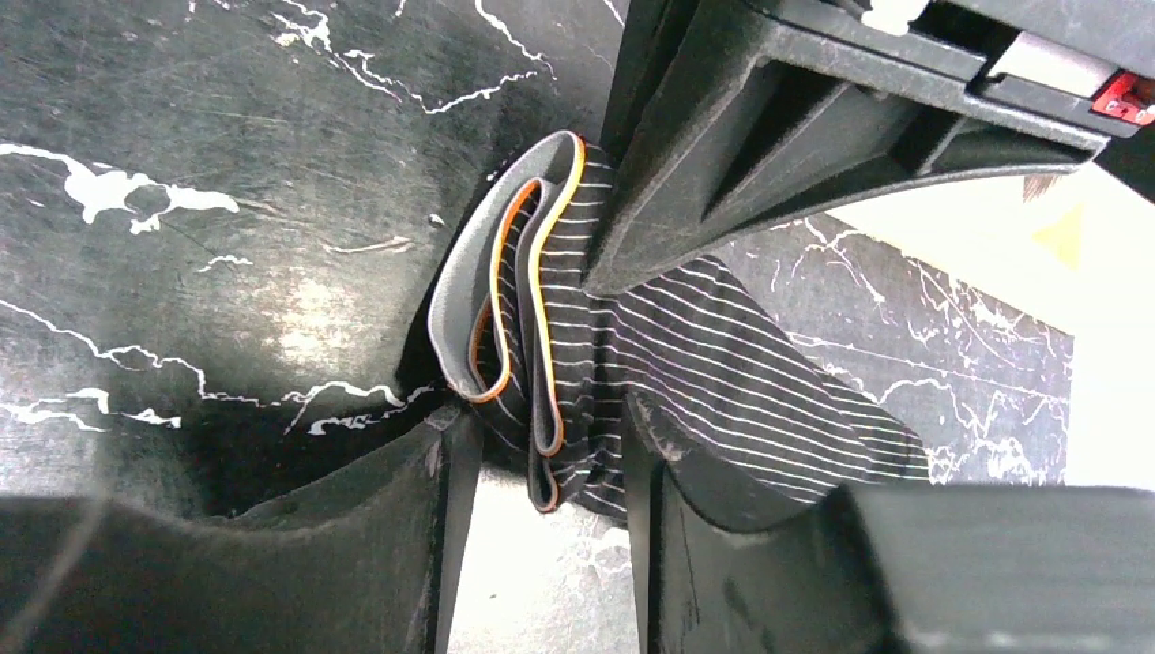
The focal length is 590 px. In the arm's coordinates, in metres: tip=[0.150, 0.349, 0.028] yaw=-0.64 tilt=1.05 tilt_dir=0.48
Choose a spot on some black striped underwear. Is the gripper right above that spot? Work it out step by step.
Black striped underwear: pixel (546, 348)
Where the gripper would land: (547, 402)
Error right in the picture ~ -0.006 m
Error up in the picture ~ 0.014 m
Picture right, in the arm's axes = (cos(yaw), sin(yaw)) = (cos(-0.64), sin(-0.64)) = (0.802, -0.597)
Picture up, in the arm's axes = (-sin(yaw), cos(yaw)) = (0.597, 0.802)
Move = error right * picture right + error up * picture up = -0.006 * (0.802, -0.597) + 0.014 * (0.597, 0.802) = (0.004, 0.015) m
Goal = tip + move = (0.150, 0.349) + (0.004, 0.015) = (0.154, 0.364) m
Length of the move = sqrt(0.004**2 + 0.015**2) = 0.016 m
Lined up (within 0.02 m)? 0.016 < 0.02, so yes
